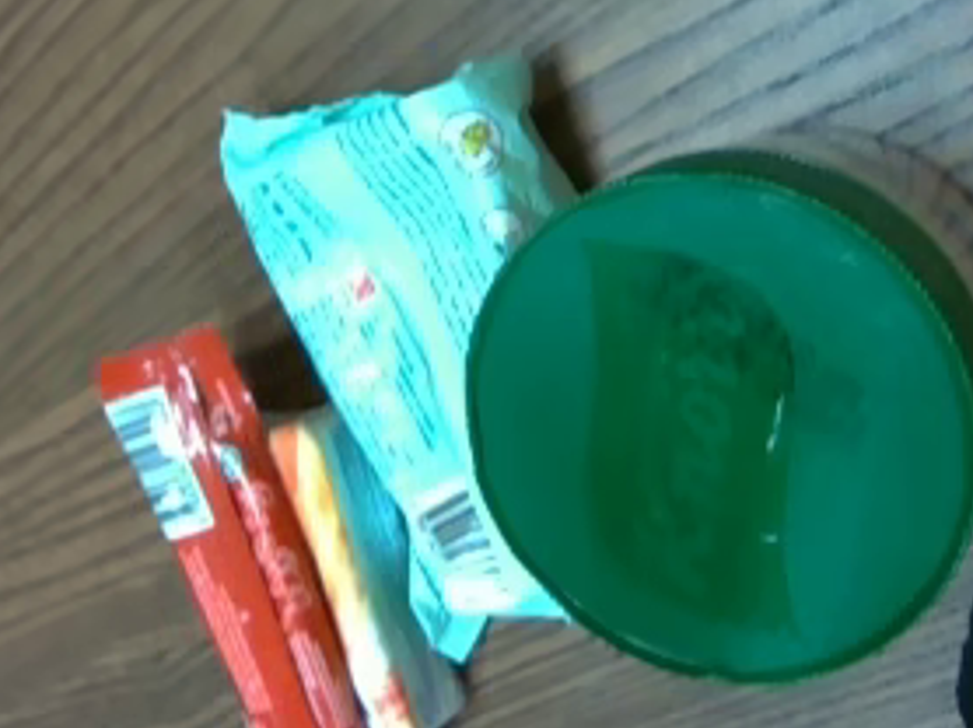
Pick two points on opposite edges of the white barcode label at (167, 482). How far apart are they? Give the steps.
Real size ≈ 3.2 cm
Opposite edges: (133, 397), (188, 533)
Size in the image = sqrt((188 - 133)^2 + (533 - 397)^2) = 147 px
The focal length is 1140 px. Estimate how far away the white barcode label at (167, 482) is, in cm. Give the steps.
Depth = focal length * real size / size in the image = 1140 * 3.2 / 147 = 24.8 cm
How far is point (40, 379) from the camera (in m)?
0.320
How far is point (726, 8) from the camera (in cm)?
21.6
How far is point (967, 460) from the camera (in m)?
0.127
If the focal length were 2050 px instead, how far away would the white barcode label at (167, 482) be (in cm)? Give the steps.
Depth = focal length * real size / size in the image = 2050 * 3.2 / 147 = 44.6 cm
